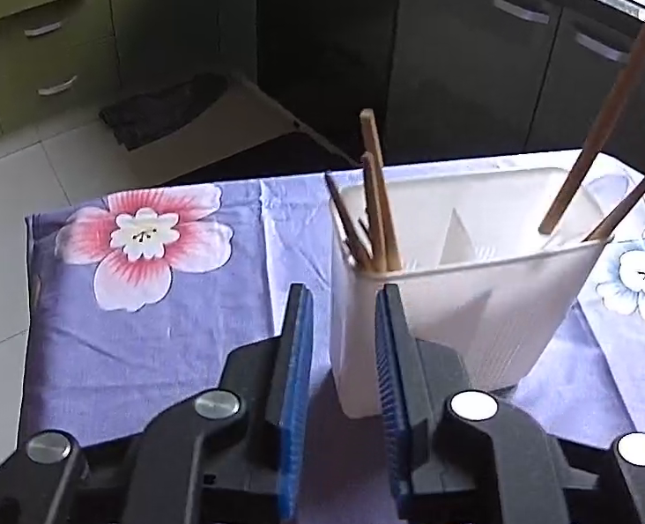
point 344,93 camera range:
1470 millimeters
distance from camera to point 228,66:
1948 millimeters
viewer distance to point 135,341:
391 millimeters
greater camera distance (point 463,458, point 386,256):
point 386,256
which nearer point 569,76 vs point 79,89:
point 569,76
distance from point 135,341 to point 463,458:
356 millimeters
